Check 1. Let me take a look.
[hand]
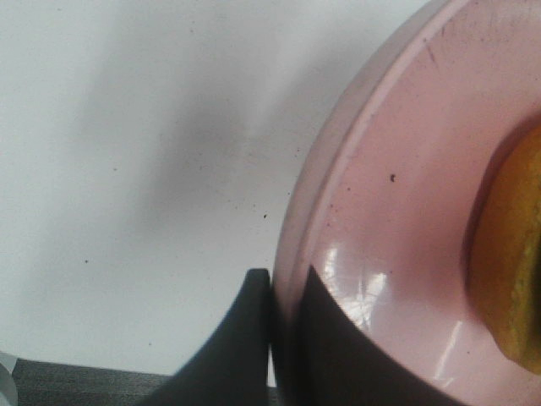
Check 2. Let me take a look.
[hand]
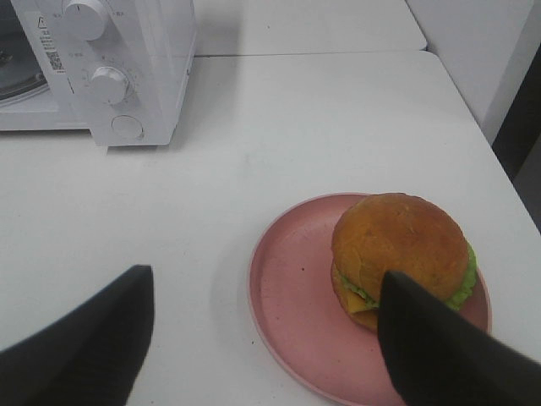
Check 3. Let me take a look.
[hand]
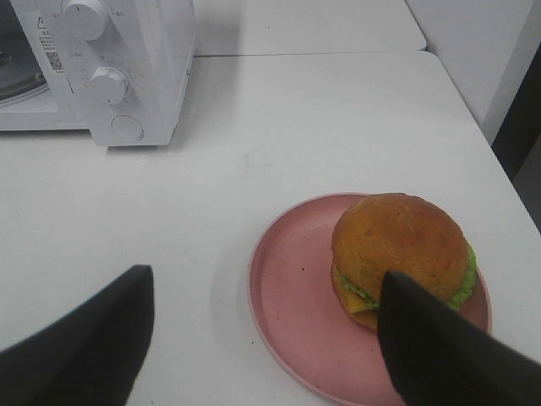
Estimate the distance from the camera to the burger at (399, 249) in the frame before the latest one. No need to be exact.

The burger at (399, 249) in the frame before the latest one sits about 26 cm away.

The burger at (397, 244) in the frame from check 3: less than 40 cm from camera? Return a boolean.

true

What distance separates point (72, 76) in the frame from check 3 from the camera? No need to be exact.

Looks like 46 cm.

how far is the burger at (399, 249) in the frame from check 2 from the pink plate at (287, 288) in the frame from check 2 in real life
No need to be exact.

Estimated: 15 cm.

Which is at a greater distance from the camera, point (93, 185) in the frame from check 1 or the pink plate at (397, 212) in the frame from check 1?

The farther one is point (93, 185) in the frame from check 1.

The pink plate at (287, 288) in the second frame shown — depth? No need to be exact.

The depth is 38 cm.

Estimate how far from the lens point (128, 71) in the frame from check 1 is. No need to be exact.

Estimated at 18 cm.

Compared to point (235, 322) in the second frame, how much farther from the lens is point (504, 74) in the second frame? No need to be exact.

Point (504, 74) in the second frame is farther by 13 cm.

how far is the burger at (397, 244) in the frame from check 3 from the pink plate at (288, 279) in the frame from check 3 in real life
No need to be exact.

Around 15 cm, point to point.

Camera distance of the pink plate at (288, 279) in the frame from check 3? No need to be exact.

The pink plate at (288, 279) in the frame from check 3 sits about 39 cm away.

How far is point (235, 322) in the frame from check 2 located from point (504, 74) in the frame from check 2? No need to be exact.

Close to 42 cm.

